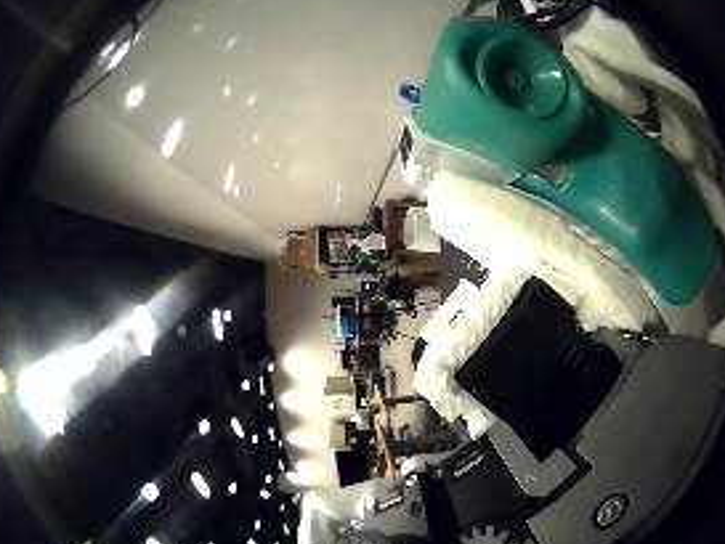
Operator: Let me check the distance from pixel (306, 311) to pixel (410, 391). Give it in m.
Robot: 3.63 meters
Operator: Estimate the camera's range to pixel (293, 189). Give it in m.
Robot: 1.47 meters
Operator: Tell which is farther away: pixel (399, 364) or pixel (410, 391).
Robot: pixel (399, 364)
